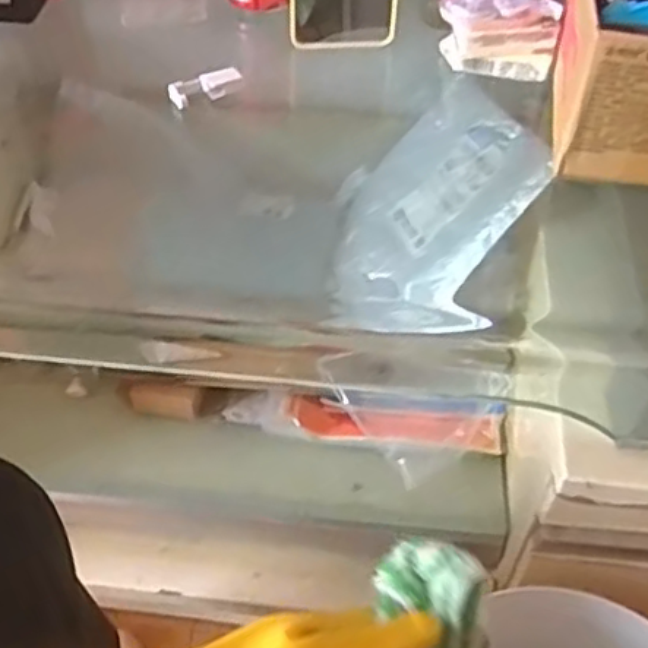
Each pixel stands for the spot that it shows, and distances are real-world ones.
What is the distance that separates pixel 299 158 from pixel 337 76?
13.2 cm

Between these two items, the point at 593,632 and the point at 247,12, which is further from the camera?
the point at 247,12

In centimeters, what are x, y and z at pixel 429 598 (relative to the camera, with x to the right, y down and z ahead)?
(5.0, 13.2, 39.3)

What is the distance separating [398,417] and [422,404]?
0.027m

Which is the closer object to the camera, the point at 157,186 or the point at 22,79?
the point at 22,79

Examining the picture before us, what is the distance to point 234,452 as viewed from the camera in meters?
0.828

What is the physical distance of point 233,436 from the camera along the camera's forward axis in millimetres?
838

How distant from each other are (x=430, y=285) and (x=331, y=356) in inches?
4.55

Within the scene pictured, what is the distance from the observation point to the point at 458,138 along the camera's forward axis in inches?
33.48

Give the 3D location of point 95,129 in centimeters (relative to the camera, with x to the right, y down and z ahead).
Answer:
(-26.2, -22.3, 94.2)

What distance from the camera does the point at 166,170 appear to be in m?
0.975

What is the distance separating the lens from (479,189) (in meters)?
0.807

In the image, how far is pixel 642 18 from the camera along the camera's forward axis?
1.754 feet

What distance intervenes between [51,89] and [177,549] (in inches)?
20.30

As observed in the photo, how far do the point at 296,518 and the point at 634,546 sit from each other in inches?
12.17

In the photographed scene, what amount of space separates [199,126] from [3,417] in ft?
1.281

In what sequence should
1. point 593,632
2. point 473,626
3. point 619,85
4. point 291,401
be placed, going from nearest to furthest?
point 473,626 → point 619,85 → point 593,632 → point 291,401

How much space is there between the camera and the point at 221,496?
80.9 cm

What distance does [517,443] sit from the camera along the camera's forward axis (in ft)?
2.630

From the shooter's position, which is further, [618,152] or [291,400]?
[291,400]

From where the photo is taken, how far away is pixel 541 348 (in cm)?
70.7

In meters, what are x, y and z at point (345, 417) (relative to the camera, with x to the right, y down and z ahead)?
(0.022, 0.095, 0.835)

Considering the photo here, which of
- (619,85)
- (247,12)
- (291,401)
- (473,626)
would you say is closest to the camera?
(473,626)
